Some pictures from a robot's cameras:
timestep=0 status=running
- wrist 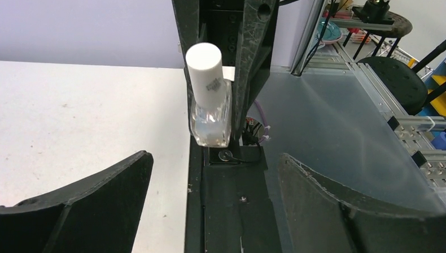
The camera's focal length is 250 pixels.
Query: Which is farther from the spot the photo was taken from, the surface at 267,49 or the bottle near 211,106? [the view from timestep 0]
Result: surface at 267,49
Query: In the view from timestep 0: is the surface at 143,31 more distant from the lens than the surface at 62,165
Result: Yes.
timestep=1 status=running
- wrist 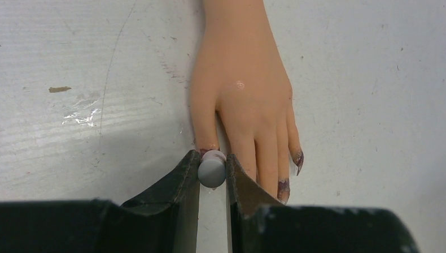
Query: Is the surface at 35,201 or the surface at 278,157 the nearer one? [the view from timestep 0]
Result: surface at 35,201
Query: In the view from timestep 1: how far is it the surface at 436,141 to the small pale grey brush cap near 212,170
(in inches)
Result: 15.1
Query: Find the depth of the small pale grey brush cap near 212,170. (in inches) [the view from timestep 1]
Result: 5.2
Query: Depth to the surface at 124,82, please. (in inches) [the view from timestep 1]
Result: 7.1
